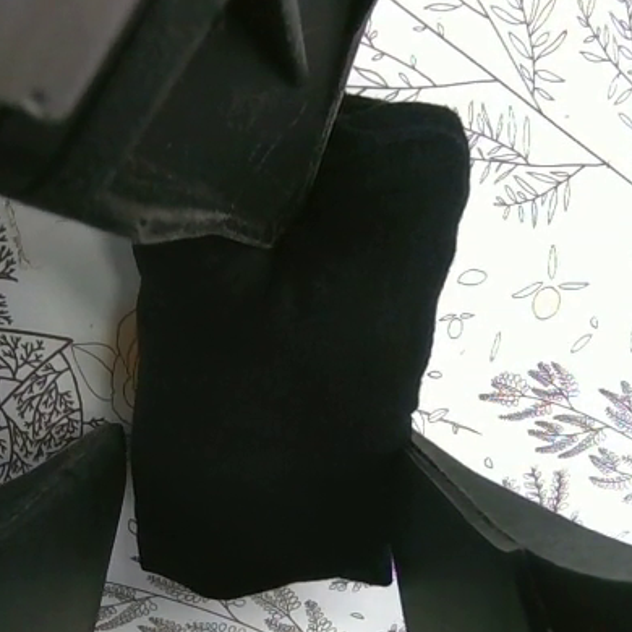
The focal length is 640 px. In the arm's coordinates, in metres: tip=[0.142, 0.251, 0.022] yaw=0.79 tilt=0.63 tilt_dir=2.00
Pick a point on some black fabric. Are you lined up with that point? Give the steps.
Black fabric: pixel (286, 355)
Where the gripper would land if it went straight down: (250, 437)
Error right in the picture: about 0.000 m
Error up in the picture: about 0.028 m
Picture right, in the arm's axes = (cos(yaw), sin(yaw)) = (cos(0.79), sin(0.79)) = (0.704, 0.710)
Picture up, in the arm's axes = (-sin(yaw), cos(yaw)) = (-0.710, 0.704)
Move = error right * picture right + error up * picture up = 0.000 * (0.704, 0.710) + 0.028 * (-0.710, 0.704) = (-0.020, 0.020) m
Target = tip + move = (0.142, 0.251) + (-0.020, 0.020) = (0.122, 0.271) m
Length of the move = sqrt((-0.020)^2 + 0.020^2) = 0.028 m
Lined up (within 0.02 m)? 0.028 >= 0.02, so no
